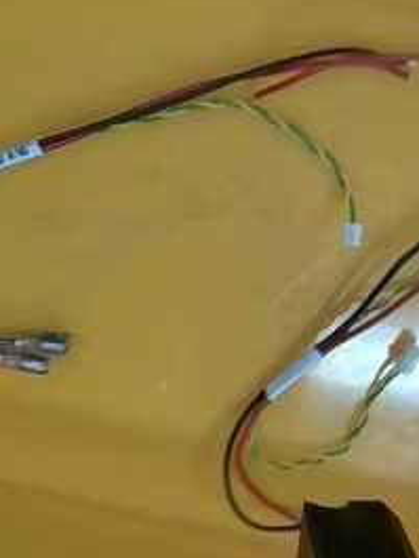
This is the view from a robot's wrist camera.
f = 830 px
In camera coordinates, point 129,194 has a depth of 23.5 cm.
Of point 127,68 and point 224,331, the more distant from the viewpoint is point 224,331.
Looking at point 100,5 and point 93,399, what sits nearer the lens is point 100,5.
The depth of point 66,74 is 21.2 cm.
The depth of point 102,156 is 22.7 cm.
